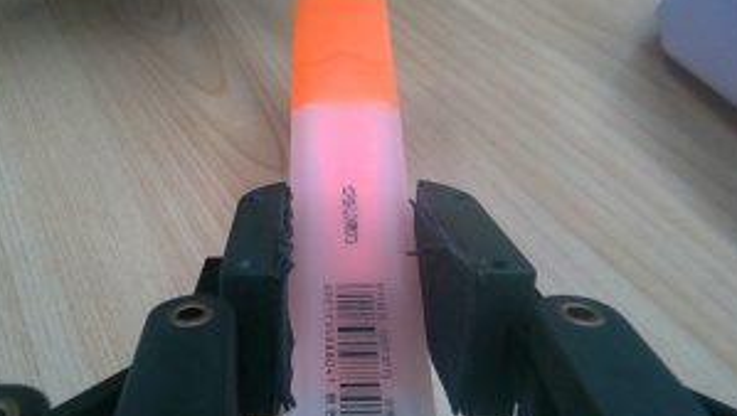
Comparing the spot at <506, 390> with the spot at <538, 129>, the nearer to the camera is the spot at <506, 390>.
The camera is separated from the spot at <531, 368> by 75 mm.
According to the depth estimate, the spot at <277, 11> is 196 mm from the camera.
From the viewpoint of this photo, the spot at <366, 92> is 116 mm away.
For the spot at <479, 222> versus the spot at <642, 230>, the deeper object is the spot at <642, 230>.
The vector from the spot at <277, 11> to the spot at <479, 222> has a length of 143 mm.
